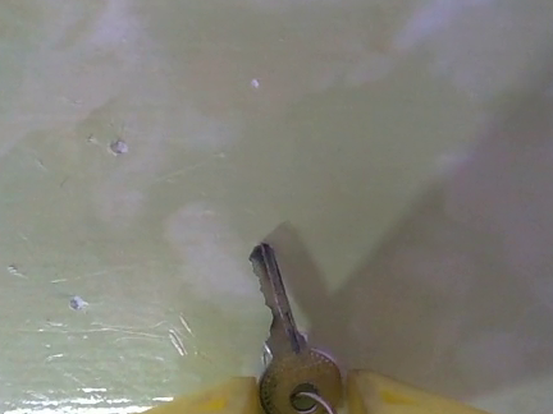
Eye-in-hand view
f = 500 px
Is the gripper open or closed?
The gripper is partly open, with a gap between its yellow fingers.
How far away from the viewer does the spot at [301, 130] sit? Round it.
9 cm, roughly.
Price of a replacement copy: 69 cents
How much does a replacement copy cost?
69 cents
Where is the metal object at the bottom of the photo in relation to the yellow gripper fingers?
Between the two fingers
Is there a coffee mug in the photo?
No, there is no coffee mug in the photo.
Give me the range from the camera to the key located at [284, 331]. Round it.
9 cm, roughly.
